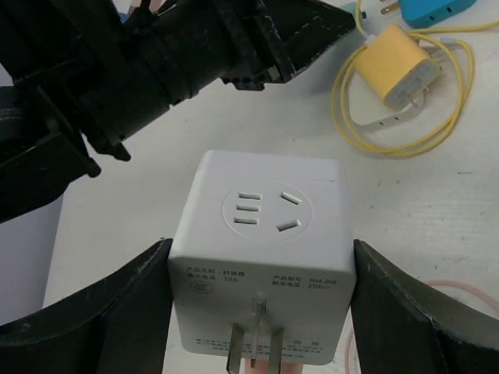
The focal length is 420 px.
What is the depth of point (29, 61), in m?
0.23
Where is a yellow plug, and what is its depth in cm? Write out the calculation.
Position in the image: (393, 64)
Edges: (370, 42), (419, 92)
Size in pixels = √((419 − 370)² + (92 − 42)²) = 70 px
Actual size ≈ 5.0 cm
Distance = focal length × actual size ÷ size in pixels = 420 × 5.0 ÷ 70 = 30.0 cm
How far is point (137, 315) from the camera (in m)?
0.10
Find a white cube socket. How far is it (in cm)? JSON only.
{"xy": [261, 262], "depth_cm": 12.5}
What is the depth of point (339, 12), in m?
0.31
